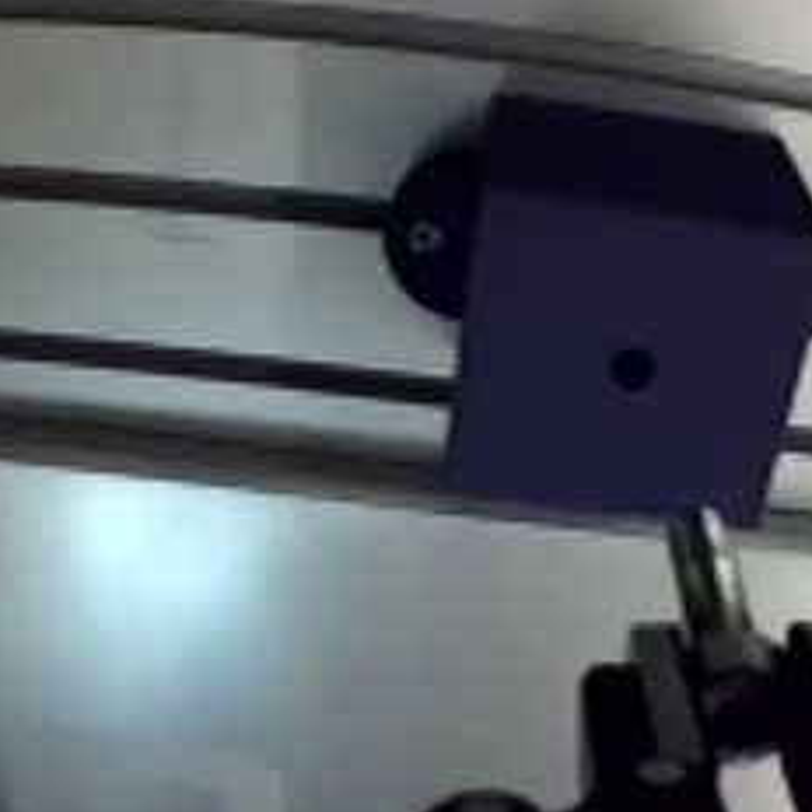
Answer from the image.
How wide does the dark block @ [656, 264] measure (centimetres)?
7.4 centimetres
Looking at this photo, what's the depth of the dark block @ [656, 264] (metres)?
0.272 metres
